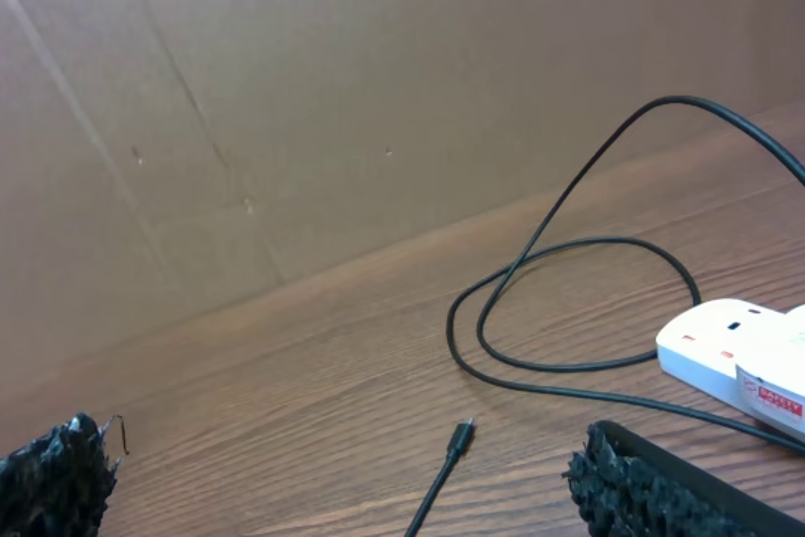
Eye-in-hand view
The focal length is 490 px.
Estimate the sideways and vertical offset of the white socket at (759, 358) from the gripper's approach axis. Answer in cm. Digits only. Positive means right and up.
(20.2, -6.9)
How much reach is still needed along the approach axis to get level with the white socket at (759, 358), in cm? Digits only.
12.7
